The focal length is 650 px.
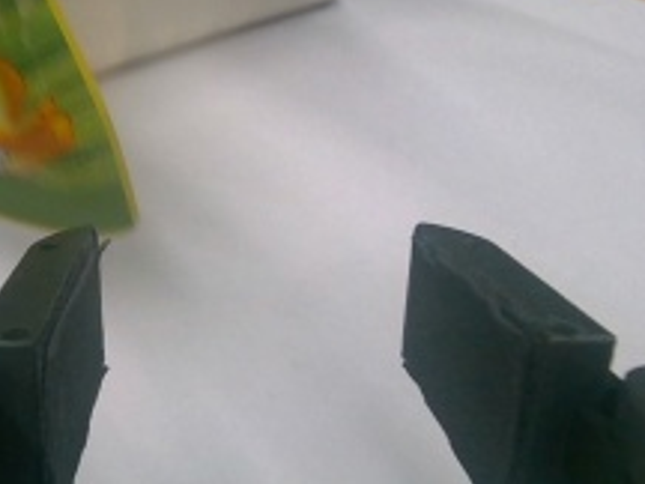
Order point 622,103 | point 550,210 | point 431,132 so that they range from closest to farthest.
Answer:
point 550,210 < point 431,132 < point 622,103

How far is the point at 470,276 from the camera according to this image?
0.088 m

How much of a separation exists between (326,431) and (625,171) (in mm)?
184

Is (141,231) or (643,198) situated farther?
(643,198)

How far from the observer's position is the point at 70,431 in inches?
3.09

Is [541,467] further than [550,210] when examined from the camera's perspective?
No

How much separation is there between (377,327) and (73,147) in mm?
115

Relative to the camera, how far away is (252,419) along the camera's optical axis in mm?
186

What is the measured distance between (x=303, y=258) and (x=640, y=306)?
11.2cm

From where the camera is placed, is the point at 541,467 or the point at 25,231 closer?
the point at 541,467

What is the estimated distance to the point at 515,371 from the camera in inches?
3.04

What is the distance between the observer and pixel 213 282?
0.729ft

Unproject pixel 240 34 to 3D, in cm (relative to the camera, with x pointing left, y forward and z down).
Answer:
(4.6, 35.5, -11.5)

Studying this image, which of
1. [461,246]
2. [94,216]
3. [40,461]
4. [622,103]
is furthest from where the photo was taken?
[622,103]

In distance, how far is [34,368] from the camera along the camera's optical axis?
6.6 centimetres

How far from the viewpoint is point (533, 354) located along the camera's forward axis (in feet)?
0.245

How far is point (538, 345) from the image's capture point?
0.074 m

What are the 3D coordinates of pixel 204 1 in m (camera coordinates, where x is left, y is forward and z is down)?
(0.059, 0.319, -0.121)

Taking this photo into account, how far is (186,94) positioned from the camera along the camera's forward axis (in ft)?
1.008

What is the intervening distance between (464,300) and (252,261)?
151 mm

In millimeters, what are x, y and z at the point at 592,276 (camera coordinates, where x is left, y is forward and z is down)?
(-92, 247, 12)

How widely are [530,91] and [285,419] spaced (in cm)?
22.4

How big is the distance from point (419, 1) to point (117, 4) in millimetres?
198
